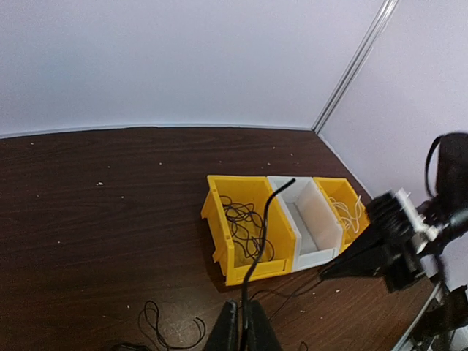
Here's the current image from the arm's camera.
**Question:** how far forward must the claw go to be level with the yellow bin near (x=243, y=189)
Report lengths in cm. Digits only.
**Answer:** 35.1

